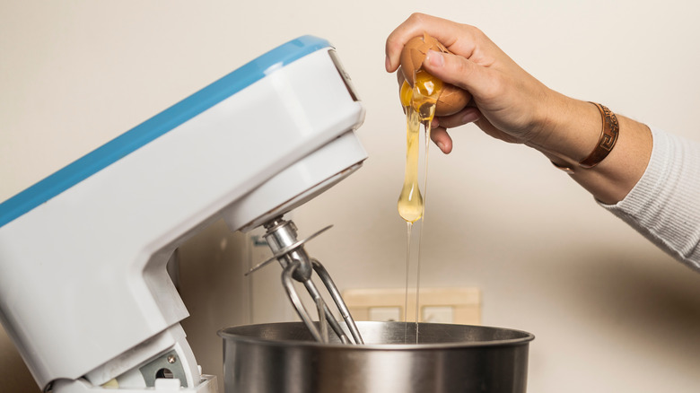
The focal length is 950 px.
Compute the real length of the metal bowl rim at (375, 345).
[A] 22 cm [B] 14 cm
A
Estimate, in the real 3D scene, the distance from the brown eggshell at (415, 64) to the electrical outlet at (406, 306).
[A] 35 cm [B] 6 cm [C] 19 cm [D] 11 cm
A
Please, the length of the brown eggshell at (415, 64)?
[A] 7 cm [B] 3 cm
A
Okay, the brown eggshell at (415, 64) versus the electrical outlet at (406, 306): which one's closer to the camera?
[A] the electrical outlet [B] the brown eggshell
B
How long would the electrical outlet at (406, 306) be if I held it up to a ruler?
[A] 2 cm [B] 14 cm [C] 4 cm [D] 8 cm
B
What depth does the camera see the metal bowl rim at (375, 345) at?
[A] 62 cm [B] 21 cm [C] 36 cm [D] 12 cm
A
